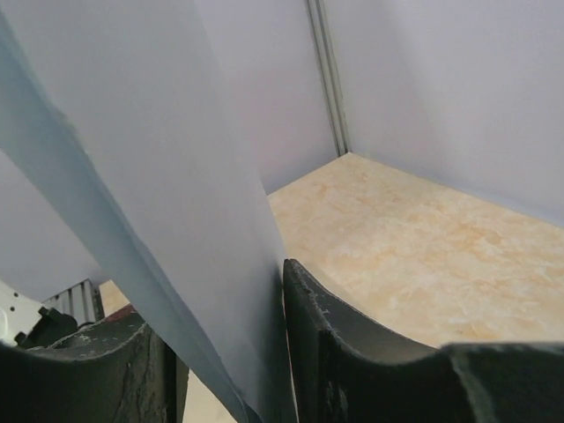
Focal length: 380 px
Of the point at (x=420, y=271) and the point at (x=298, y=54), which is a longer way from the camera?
point at (x=298, y=54)
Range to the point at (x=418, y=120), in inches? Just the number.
31.4
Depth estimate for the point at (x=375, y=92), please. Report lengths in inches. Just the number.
34.0
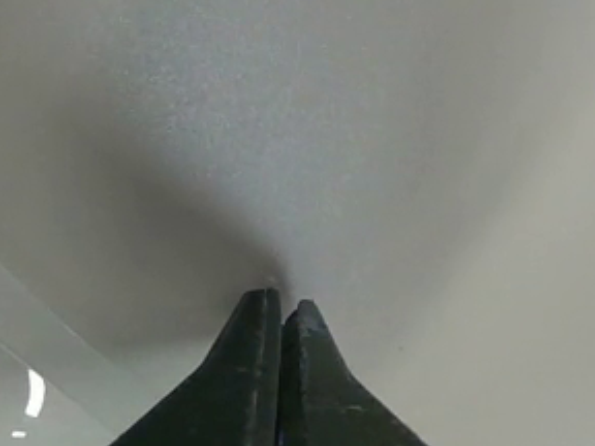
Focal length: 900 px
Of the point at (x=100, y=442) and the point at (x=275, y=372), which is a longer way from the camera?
point at (x=100, y=442)
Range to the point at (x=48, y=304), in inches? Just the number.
5.4
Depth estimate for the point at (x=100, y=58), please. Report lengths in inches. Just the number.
4.9
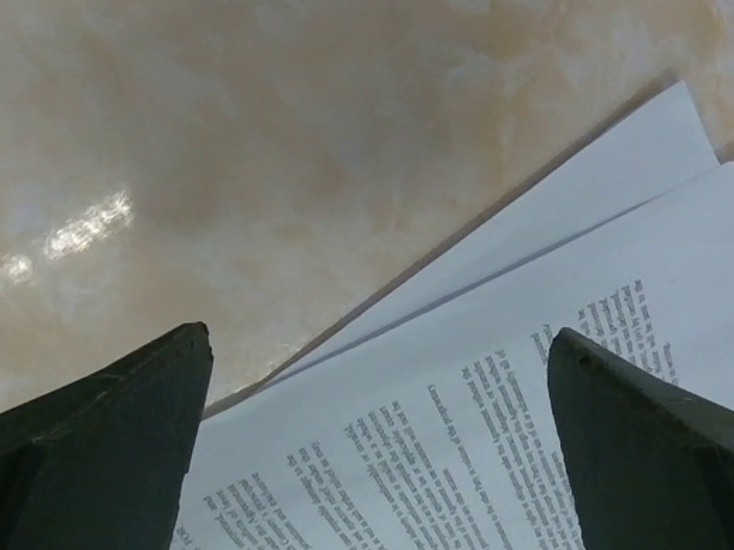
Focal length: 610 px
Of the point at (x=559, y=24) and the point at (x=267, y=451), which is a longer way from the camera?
point at (x=267, y=451)
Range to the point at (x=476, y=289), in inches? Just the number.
7.7
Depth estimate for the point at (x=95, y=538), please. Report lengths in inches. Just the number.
3.7
